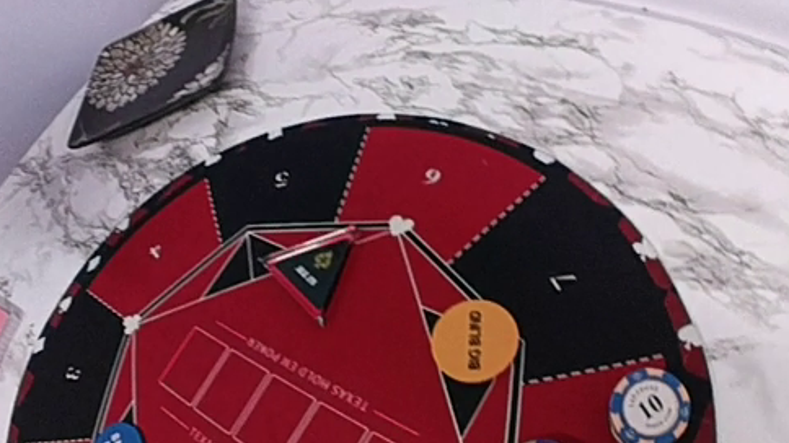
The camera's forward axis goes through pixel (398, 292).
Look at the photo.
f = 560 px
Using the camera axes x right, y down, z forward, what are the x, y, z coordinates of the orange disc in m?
(0.042, 0.024, 0.308)

